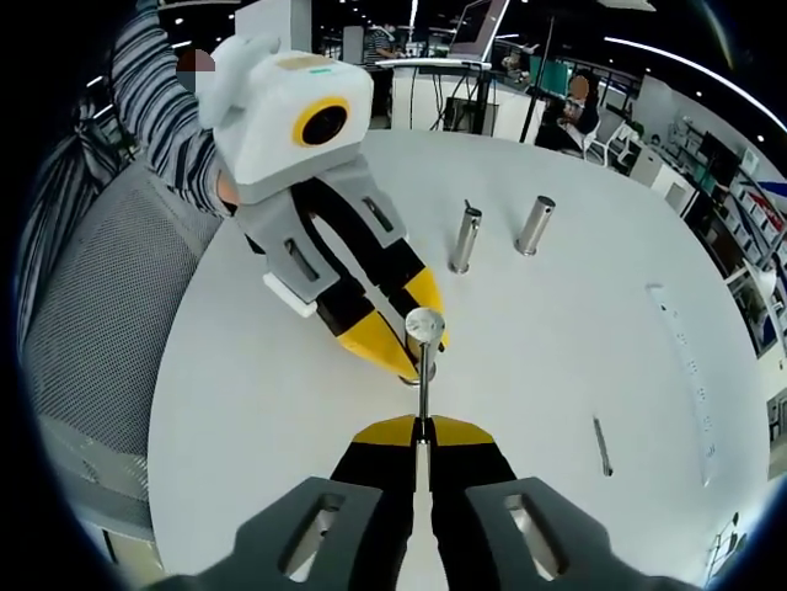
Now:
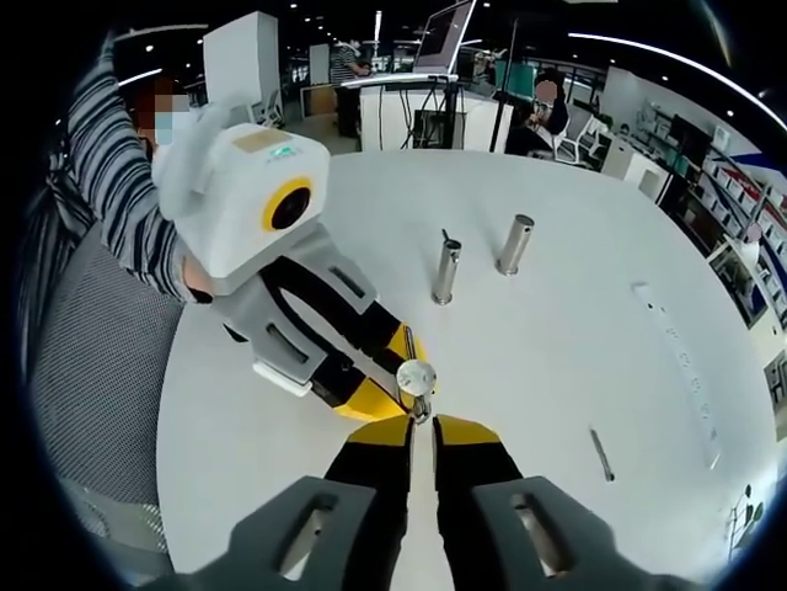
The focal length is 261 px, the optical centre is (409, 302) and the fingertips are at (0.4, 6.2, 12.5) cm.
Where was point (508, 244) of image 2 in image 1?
[528, 225]
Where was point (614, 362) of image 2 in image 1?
[622, 355]
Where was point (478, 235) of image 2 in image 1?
[500, 217]
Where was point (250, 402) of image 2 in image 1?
[260, 340]
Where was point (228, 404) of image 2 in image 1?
[237, 341]
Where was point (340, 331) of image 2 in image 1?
[359, 262]
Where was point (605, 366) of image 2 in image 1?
[613, 357]
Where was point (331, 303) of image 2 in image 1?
[357, 232]
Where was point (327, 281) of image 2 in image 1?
[357, 209]
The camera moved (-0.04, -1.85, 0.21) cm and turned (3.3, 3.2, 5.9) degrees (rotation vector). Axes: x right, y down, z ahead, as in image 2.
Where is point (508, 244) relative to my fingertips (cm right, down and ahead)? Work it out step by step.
Match in image 1: (528, 225)
Lens distortion: too large to triangulate
Depth ≈ 24.1 cm
Right of the camera ≈ 9.8 cm
Down from the camera ≈ -5.7 cm
Offset = (right, down, depth) - fingertips = (9.8, -5.7, 24.1) - (0.4, 6.2, 12.5) = (9.4, -11.9, 11.6) cm
Between the fingers? no
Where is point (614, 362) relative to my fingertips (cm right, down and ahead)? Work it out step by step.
Match in image 1: (622, 355)
Lens distortion: too large to triangulate
Depth ≈ 19.5 cm
Right of the camera ≈ 20.4 cm
Down from the camera ≈ 6.0 cm
Offset = (right, down, depth) - fingertips = (20.4, 6.0, 19.5) - (0.4, 6.2, 12.5) = (20.0, -0.2, 7.0) cm
Between the fingers? no
